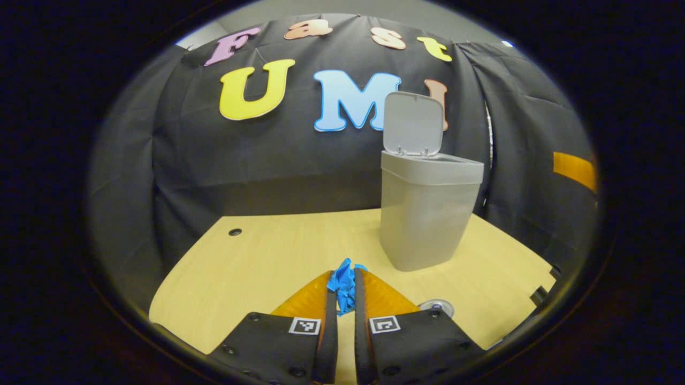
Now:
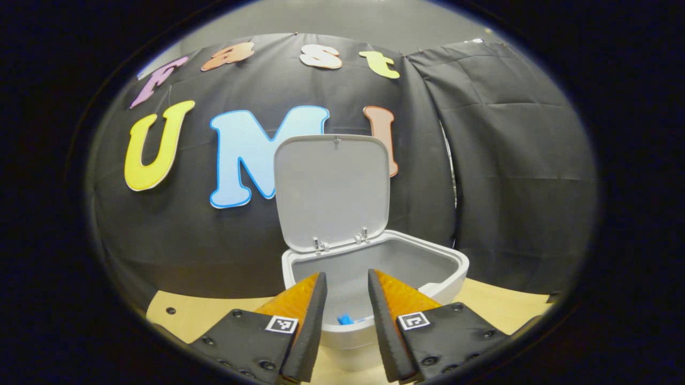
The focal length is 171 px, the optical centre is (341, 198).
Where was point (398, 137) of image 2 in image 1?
[449, 104]
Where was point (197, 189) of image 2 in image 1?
[299, 118]
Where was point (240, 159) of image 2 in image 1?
[339, 101]
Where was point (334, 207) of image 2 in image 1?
[412, 132]
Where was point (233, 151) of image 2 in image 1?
[335, 95]
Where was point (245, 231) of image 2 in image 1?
[337, 151]
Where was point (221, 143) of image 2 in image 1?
[325, 89]
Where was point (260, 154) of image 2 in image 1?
[355, 99]
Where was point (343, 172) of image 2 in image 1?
[418, 115]
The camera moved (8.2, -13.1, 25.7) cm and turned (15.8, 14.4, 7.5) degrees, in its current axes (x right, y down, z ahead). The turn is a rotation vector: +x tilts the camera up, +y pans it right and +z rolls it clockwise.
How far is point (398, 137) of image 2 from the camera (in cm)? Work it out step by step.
Same point in image 1: (449, 104)
Lens distortion: too large to triangulate
Depth by eye ≈ 75.5 cm
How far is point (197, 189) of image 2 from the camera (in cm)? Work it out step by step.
Same point in image 1: (299, 118)
Lens distortion: too large to triangulate
Depth by eye ≈ 39.1 cm
